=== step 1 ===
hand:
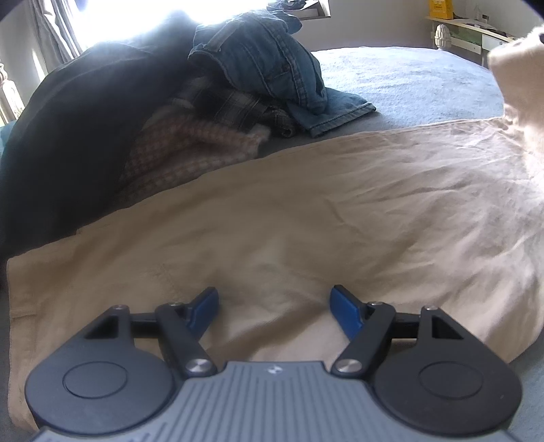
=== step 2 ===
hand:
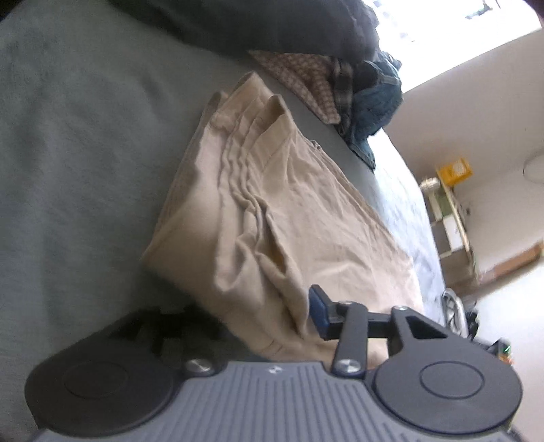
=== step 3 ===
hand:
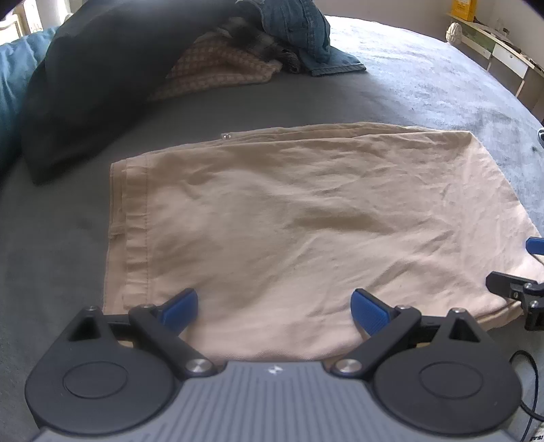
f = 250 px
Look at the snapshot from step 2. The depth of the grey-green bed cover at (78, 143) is 4.1 inches.
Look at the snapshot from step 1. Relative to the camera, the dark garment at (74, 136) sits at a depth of 7.5 inches.
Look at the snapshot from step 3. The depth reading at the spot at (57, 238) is 7.9 inches.
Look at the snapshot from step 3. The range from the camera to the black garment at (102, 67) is 9.2 inches.
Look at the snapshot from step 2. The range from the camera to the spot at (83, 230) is 3.8 inches.
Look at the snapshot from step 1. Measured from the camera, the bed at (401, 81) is 15.2 inches away.
